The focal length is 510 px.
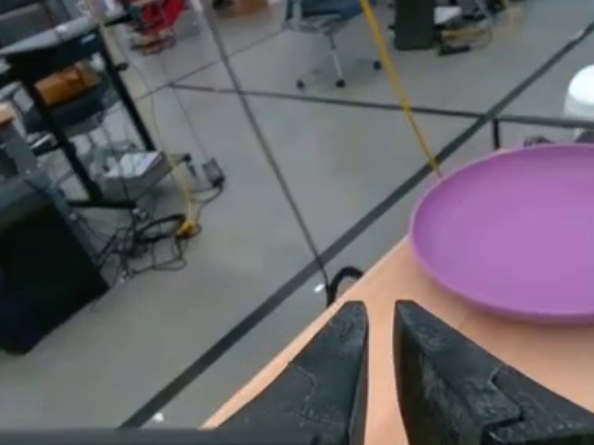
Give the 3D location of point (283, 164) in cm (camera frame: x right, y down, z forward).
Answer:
(-6.6, -31.7, 282.6)

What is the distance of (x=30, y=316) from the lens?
84.74 inches

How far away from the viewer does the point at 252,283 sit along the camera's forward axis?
2.082 meters

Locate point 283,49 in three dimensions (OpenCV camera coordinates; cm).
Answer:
(-11.2, -161.4, 479.2)

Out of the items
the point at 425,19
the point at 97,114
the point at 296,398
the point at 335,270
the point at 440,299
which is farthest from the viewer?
the point at 425,19

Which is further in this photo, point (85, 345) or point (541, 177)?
point (85, 345)

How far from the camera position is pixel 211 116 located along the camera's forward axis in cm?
389.2

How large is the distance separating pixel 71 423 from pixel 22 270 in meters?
0.680

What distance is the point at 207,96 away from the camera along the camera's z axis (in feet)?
14.189

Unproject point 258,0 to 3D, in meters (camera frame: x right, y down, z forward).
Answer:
(-0.412, -2.467, 5.751)

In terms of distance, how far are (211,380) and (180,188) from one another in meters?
1.486

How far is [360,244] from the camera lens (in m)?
2.050

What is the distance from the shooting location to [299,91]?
147.78 inches

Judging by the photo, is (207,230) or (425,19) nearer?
(207,230)

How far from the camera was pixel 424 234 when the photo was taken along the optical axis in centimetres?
35.9

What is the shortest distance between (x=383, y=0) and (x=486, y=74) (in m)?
1.572

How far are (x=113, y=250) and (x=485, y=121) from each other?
78.20 inches

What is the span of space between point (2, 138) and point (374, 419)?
2.379 metres

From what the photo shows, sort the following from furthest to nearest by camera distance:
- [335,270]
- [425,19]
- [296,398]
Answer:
1. [425,19]
2. [335,270]
3. [296,398]

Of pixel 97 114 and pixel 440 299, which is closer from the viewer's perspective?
pixel 440 299

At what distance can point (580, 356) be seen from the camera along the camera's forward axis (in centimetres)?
26.4

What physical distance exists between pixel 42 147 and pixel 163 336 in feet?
4.764

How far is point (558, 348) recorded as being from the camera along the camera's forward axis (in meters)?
0.273
